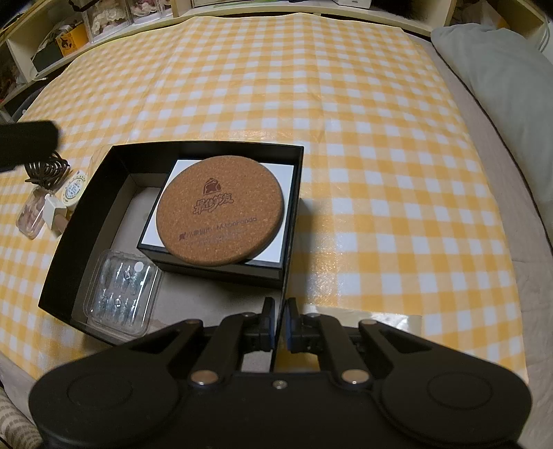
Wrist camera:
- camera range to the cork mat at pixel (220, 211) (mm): 177
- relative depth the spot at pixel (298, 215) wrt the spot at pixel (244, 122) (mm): -54
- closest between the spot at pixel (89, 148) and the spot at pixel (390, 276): spot at pixel (390, 276)
